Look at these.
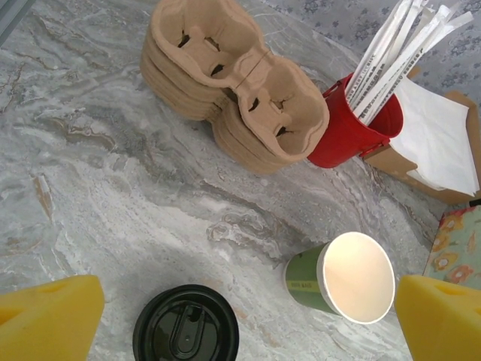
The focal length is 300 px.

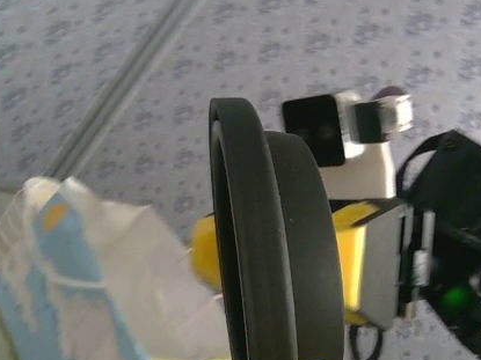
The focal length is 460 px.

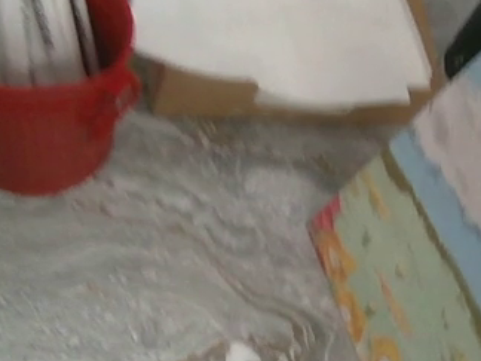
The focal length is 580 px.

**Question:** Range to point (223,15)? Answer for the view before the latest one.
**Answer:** 881 millimetres

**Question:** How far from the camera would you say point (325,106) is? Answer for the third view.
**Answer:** 407 millimetres

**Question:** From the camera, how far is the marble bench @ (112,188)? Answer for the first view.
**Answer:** 340 millimetres

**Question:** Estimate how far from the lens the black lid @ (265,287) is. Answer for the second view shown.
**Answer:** 76 millimetres

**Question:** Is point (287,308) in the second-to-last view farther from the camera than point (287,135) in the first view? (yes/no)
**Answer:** No

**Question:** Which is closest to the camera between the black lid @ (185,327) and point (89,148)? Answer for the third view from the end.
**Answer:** The black lid @ (185,327)

